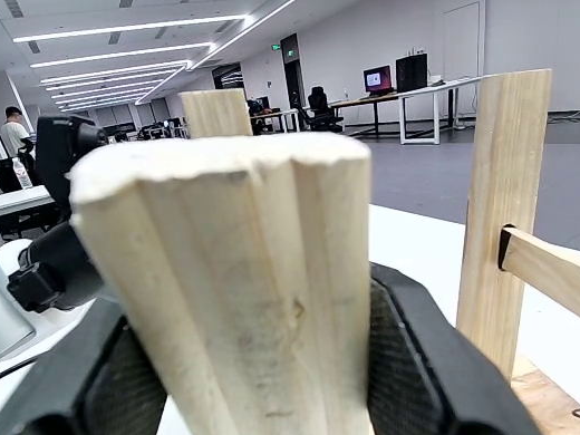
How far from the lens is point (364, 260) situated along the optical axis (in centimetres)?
6.4

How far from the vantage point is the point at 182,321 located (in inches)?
2.39

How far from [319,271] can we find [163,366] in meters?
0.036

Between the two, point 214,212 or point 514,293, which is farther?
point 514,293

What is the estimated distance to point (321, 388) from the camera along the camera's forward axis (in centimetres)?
7.1

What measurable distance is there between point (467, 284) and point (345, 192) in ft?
0.653

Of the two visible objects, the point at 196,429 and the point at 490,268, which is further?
the point at 490,268

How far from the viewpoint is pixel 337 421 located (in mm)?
75

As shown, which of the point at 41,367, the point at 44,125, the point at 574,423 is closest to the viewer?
the point at 41,367

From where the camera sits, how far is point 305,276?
6.1 centimetres

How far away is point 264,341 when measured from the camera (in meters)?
0.064

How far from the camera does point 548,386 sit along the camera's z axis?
0.254 m

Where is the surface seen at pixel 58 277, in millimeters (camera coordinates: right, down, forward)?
(-139, 36, 194)

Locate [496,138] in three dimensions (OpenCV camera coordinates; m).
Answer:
(0.110, -0.041, 0.191)

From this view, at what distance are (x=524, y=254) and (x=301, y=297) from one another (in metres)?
0.175

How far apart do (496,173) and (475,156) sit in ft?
0.053

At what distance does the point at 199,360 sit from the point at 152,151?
0.041 meters

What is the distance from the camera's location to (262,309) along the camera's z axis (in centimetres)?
6.2

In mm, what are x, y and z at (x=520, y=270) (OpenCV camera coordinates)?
(125, 29, 191)

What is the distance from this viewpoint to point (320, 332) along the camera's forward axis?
66 millimetres

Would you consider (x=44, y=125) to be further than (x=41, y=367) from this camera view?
Yes

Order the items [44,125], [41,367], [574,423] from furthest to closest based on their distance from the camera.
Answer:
[574,423] > [44,125] > [41,367]

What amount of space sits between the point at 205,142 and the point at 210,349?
39mm
